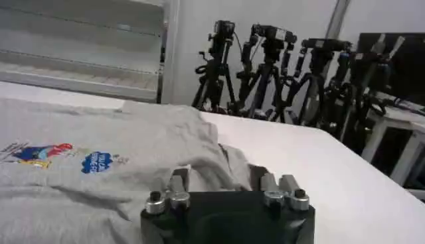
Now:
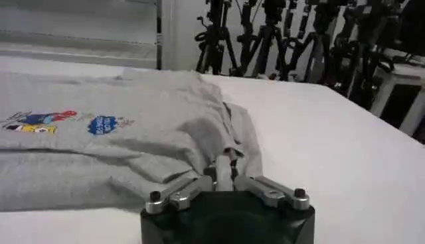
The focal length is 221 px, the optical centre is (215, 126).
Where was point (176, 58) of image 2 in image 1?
[176, 88]
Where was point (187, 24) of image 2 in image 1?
[189, 57]
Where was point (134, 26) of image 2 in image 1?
[137, 55]
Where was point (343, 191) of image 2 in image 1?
out of view
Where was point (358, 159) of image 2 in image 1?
out of view
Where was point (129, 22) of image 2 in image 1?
[132, 52]
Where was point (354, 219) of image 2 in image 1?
out of view
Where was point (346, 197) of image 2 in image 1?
out of view
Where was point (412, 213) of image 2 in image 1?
out of view
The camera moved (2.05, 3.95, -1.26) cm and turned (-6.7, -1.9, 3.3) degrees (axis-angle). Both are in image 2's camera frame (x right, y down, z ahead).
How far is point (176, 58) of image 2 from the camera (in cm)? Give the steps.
Match in image 1: (176, 88)
Lens distortion: small
With the camera's turn undone = (176, 88) rotated by (6.7, 1.9, -3.3) degrees = (180, 63)
Parallax in y = 63 - 58 = 5 px, too small to triangulate
Depth by eye ≈ 144.1 cm
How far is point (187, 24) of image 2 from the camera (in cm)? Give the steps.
Match in image 1: (189, 57)
Lens distortion: small
With the camera's turn undone = (189, 57) rotated by (6.7, 1.9, -3.3) degrees = (191, 29)
Parallax in y = 29 - 24 = 5 px, too small to triangulate
Depth by eye ≈ 136.6 cm
